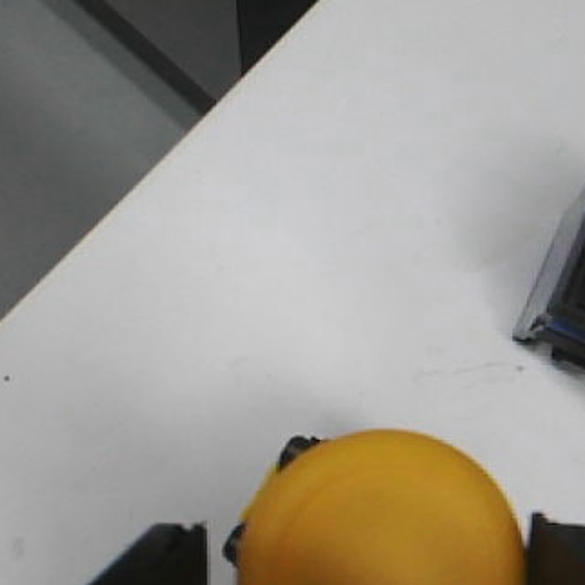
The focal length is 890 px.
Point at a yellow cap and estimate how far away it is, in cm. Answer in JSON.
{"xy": [384, 573], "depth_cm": 11.6}
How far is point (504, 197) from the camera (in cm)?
20.4
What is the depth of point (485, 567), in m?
0.118
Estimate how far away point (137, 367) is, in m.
0.191
